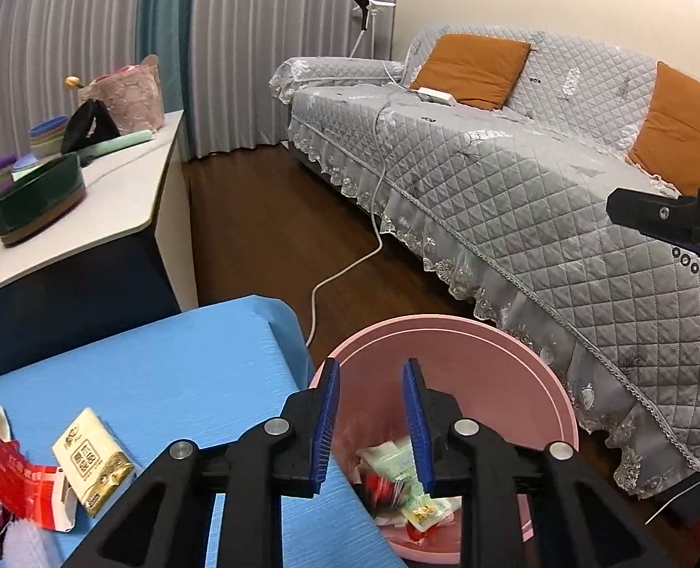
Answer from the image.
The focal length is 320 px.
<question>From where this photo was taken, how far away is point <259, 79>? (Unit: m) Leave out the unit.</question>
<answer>1.622</answer>
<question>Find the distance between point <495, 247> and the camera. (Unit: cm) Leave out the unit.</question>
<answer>53.7</answer>
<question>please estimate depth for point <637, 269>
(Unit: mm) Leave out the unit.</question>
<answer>295</answer>
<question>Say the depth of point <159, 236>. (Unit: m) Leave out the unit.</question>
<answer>0.250</answer>
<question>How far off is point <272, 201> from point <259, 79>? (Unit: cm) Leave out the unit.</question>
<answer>105.9</answer>
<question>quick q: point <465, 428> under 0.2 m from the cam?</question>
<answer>yes</answer>
